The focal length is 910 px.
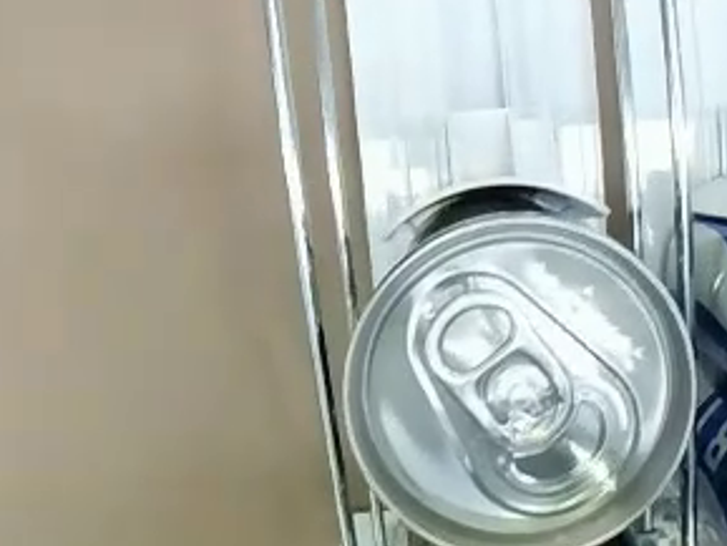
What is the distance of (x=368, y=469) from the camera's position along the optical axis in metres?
0.130

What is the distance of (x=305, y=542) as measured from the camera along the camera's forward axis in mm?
267

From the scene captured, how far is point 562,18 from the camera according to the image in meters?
0.234

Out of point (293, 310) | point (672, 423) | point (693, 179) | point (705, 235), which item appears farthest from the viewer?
point (293, 310)

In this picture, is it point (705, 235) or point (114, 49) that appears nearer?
point (705, 235)

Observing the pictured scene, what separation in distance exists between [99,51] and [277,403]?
115 millimetres

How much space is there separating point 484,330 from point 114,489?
18.1 cm

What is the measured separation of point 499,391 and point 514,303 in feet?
0.042

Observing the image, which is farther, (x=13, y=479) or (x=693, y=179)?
(x=13, y=479)

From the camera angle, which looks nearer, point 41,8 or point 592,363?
point 592,363

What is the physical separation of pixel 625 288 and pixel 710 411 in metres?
0.116

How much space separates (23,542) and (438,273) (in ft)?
0.695

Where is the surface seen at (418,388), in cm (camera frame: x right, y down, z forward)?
(0.8, 1.6, 12.9)

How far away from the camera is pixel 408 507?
0.429ft

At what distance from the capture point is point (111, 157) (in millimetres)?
257

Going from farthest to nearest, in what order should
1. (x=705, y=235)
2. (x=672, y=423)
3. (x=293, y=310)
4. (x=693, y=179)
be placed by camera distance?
1. (x=293, y=310)
2. (x=693, y=179)
3. (x=705, y=235)
4. (x=672, y=423)

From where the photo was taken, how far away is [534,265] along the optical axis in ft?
0.419

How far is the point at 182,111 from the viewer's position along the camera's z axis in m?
0.254

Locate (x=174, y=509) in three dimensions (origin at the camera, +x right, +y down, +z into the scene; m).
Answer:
(-0.059, 0.071, 0.270)

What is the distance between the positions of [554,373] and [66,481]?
196 mm

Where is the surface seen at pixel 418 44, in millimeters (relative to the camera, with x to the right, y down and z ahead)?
(14, -61, 239)

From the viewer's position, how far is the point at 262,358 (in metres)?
0.261

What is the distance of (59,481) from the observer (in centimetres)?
27.3
